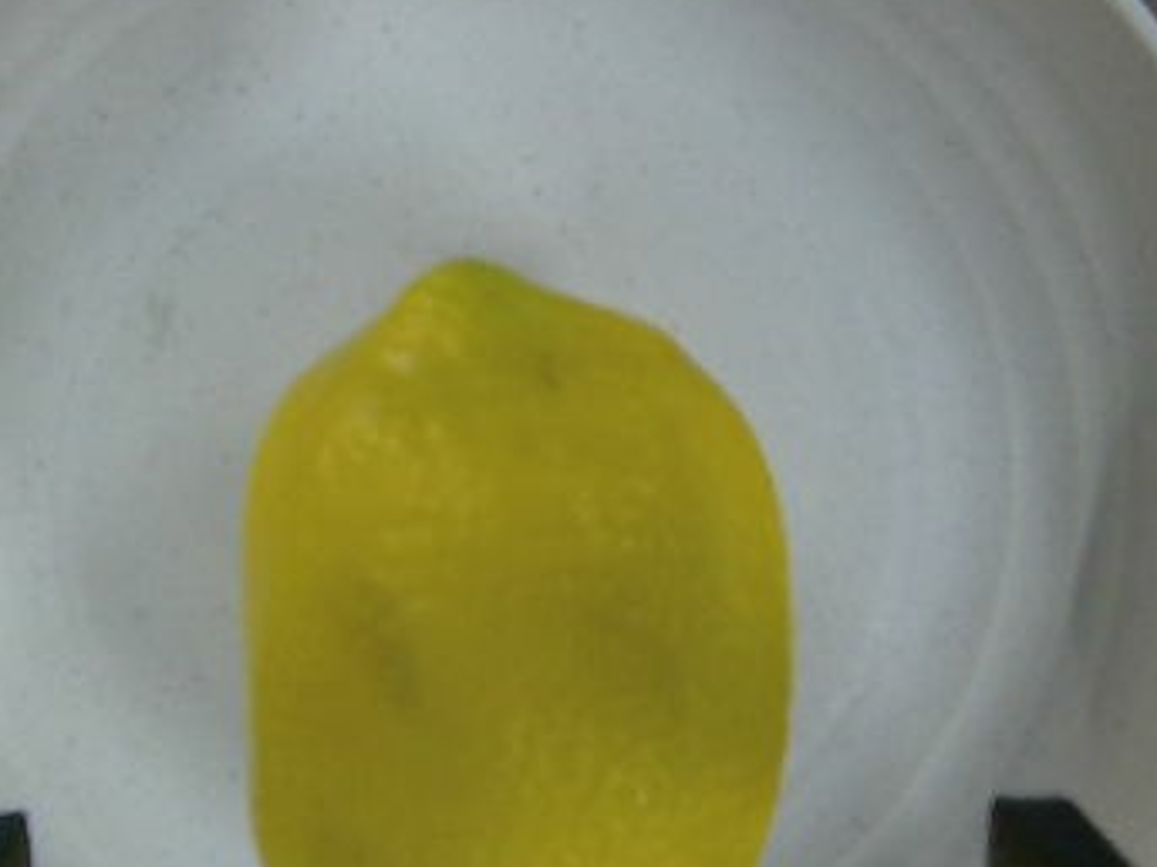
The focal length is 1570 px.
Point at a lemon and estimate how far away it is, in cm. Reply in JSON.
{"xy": [517, 565], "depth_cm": 15.0}
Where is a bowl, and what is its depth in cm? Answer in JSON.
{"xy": [629, 8], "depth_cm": 20.2}
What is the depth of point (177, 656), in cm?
21.0
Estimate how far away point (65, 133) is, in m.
0.20
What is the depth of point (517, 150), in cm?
20.5
